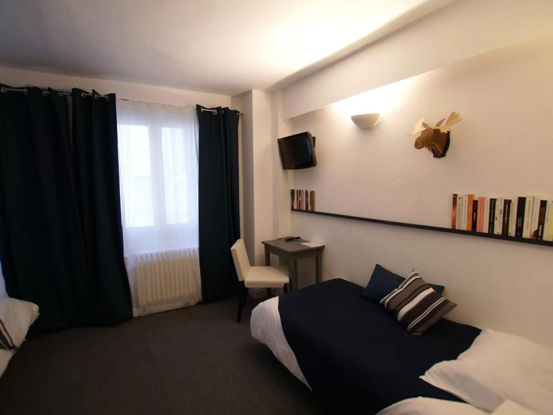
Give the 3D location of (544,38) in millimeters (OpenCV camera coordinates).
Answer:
(1471, -926, 1524)

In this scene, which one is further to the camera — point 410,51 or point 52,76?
point 52,76

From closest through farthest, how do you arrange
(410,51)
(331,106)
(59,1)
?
(59,1) → (410,51) → (331,106)

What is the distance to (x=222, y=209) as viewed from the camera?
346cm

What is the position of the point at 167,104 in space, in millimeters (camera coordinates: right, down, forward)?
(-1243, -1176, 3167)

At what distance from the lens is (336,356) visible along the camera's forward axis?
1.61 metres

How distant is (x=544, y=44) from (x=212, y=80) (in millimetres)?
2647

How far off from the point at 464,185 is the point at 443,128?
1.36 feet

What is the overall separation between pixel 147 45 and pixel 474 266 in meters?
2.91

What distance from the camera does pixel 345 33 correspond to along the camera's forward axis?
2.08 metres

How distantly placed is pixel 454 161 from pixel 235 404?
2.25m

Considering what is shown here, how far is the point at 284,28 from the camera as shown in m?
1.98

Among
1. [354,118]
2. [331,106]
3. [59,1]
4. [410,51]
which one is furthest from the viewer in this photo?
[331,106]

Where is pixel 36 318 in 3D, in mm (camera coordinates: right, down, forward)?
(-2208, 1020, 2533)

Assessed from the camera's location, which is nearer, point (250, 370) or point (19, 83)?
point (250, 370)

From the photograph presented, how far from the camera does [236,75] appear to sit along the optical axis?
2.85 metres

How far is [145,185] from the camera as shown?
3.08 metres

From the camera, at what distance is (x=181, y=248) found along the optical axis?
3341 mm

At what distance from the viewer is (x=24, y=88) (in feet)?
8.34

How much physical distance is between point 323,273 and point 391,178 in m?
1.35

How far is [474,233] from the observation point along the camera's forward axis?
185 cm

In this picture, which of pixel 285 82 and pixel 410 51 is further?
pixel 285 82

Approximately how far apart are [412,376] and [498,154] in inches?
55.7
